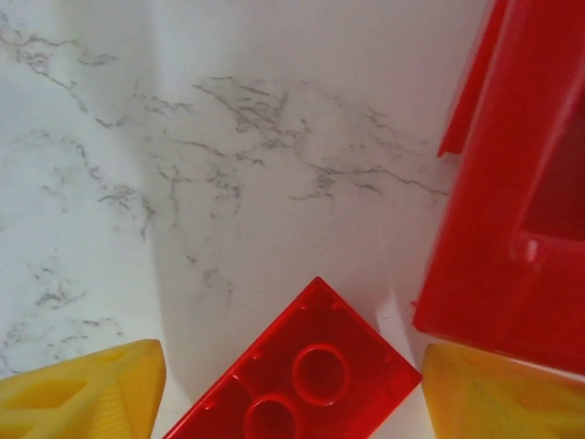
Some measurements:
jaw tip to the red brick at <302, 380> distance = 0.5 inches
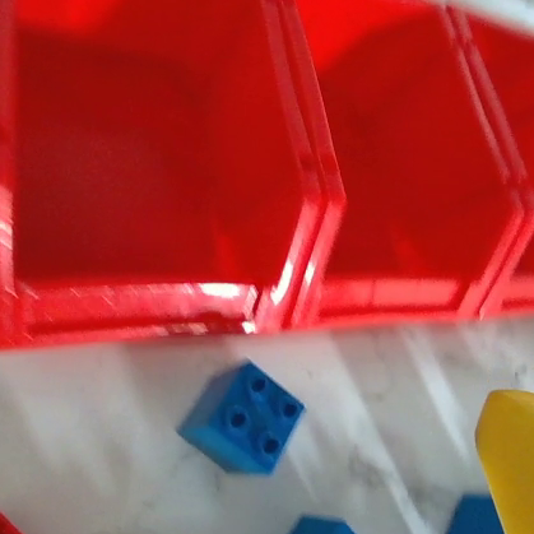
jaw tip to the blue brick at <242, 417> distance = 3.8 inches
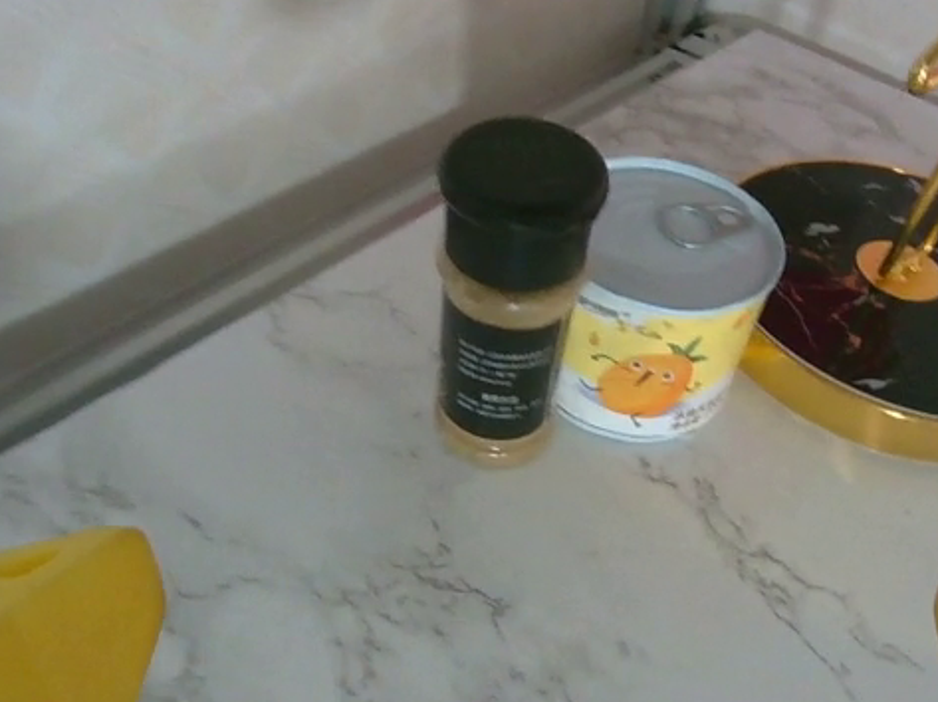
jaw tip to the small can at <673, 302> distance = 5.3 inches
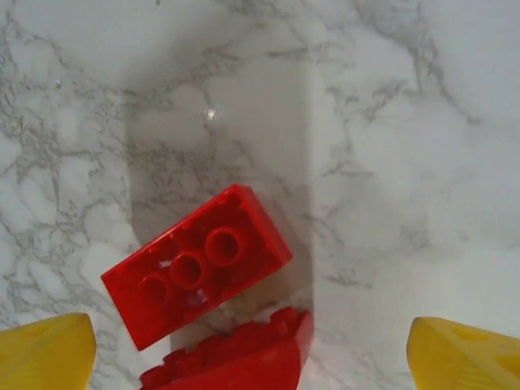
jaw tip to the rectangular red plastic brick at <197, 266> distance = 1.8 inches
